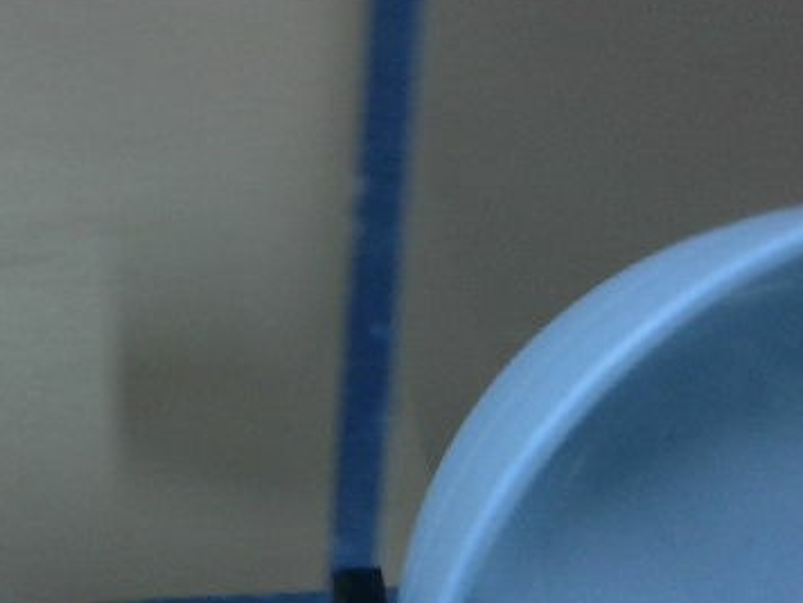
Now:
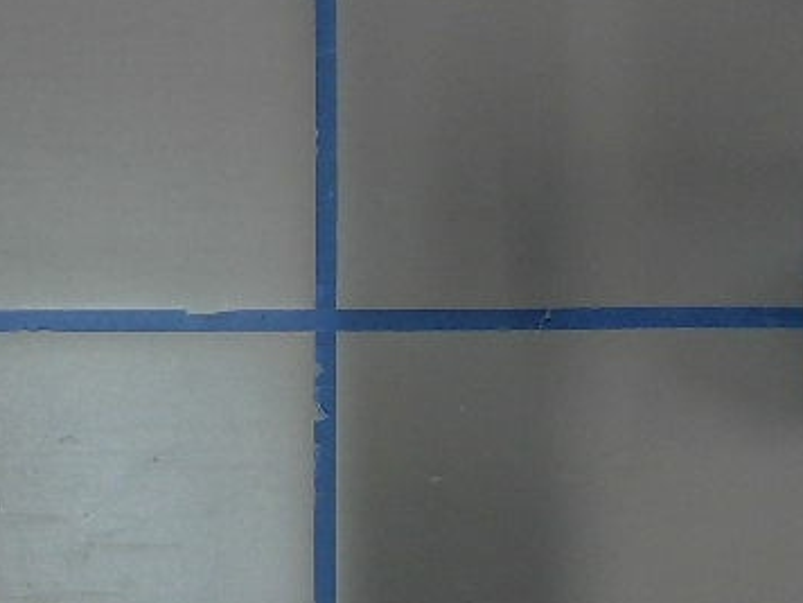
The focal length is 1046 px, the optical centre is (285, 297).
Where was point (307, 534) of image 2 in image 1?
out of view
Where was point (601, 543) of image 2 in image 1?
out of view
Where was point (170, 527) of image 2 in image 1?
out of view
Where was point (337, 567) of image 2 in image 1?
out of view
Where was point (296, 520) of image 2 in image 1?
out of view
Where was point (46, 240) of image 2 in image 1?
out of view
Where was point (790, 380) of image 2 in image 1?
out of view
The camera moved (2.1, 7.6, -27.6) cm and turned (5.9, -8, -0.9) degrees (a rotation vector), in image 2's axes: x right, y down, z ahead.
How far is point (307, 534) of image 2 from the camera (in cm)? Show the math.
In image 1: out of view, so can't triangulate
Estimated depth ≈ 49.0 cm
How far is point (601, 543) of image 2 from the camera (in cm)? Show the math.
In image 1: out of view, so can't triangulate
Estimated depth ≈ 48.7 cm
